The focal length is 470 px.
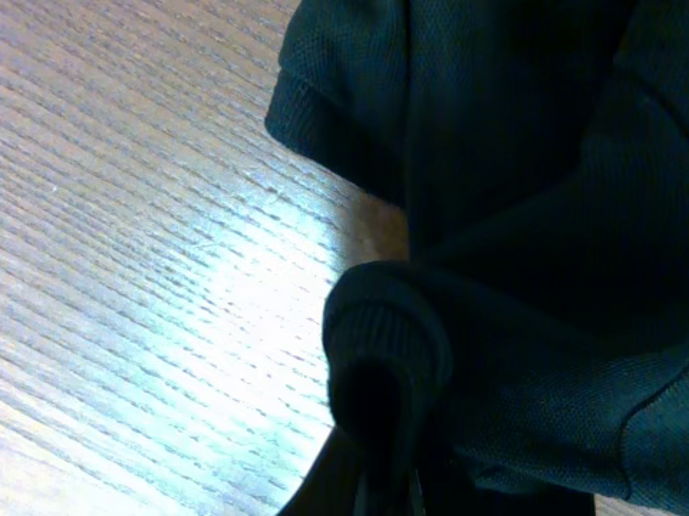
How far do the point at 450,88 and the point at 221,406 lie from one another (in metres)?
0.106

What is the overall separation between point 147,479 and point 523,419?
114 mm

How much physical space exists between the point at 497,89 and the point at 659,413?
83 millimetres

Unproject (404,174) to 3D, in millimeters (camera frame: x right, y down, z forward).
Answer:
(15, -21, 115)

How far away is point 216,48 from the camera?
0.370 feet

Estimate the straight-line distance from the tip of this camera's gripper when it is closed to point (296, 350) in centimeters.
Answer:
4.2

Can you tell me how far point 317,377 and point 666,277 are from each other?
0.299 ft

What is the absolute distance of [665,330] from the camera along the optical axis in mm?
97

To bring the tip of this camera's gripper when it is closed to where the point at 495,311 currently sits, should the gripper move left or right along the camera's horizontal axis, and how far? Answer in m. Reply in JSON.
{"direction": "right", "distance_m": 0.026}

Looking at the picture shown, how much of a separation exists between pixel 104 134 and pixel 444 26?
86 mm

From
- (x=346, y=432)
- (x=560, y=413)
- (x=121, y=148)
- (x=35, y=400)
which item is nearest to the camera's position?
(x=346, y=432)

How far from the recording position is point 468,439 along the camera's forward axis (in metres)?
0.106

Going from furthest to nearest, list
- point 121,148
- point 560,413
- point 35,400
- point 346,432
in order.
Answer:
point 35,400
point 121,148
point 560,413
point 346,432

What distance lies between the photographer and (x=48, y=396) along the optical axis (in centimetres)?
14.3

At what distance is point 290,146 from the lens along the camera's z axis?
0.361 feet

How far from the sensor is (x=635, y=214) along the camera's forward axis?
0.328ft

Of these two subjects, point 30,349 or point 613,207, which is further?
point 30,349

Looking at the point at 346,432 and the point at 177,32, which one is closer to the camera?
the point at 346,432

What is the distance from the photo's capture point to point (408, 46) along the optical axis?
0.104 m

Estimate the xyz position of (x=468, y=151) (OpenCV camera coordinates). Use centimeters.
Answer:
(3.0, -2.6, 11.0)

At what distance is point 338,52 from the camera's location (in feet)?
0.337

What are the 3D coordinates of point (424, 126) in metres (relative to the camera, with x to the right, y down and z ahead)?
(0.019, -0.031, 0.109)

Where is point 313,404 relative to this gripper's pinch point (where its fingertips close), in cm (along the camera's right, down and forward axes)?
(-1.6, 0.8, 3.9)

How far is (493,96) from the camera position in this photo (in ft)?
0.350

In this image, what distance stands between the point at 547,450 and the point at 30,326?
14.1cm

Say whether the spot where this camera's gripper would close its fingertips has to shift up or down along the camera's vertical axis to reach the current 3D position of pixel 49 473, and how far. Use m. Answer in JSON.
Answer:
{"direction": "down", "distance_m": 0.032}
